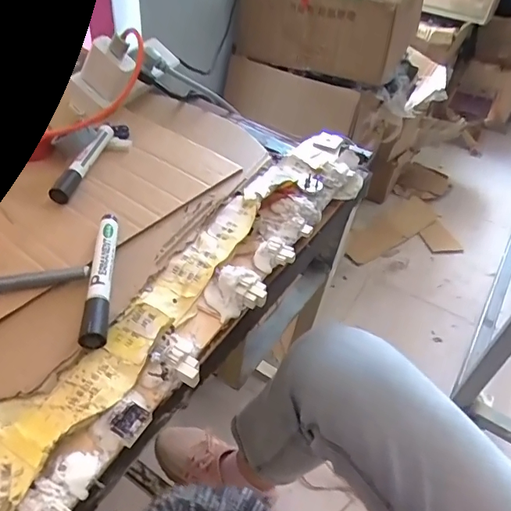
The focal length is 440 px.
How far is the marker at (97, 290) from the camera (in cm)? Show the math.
Opposite edges: (111, 214), (91, 349)
Actual span across the view ≈ 10.6 cm
Span in pixels = sqrt((111 - 91)^2 + (349 - 214)^2) = 136 px
Depth = focal length * actual span / span in pixels = 440 * 10.6 / 136 = 34.3 cm
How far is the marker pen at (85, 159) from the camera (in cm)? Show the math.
Opposite edges: (107, 125), (54, 202)
Actual span across the view ≈ 9.6 cm
Span in pixels = sqrt((107 - 54)^2 + (202 - 125)^2) = 93 px
Depth = focal length * actual span / span in pixels = 440 * 9.6 / 93 = 45.4 cm
